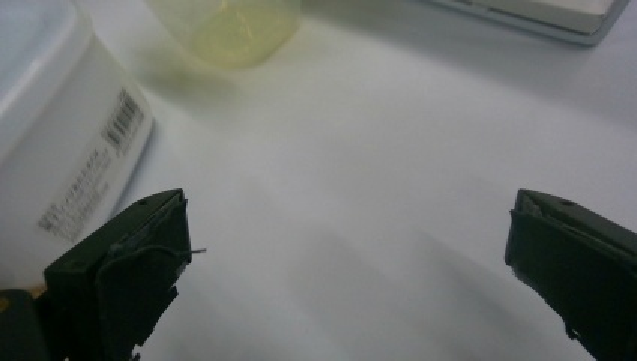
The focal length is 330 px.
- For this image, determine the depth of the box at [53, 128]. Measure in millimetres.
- ~116 mm.
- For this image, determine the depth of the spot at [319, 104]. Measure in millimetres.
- ~171 mm.
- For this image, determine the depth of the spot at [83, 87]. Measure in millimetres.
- ~126 mm.
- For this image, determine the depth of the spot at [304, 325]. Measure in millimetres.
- ~119 mm.
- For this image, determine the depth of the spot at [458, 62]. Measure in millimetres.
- ~171 mm.
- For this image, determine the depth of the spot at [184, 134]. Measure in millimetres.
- ~176 mm.
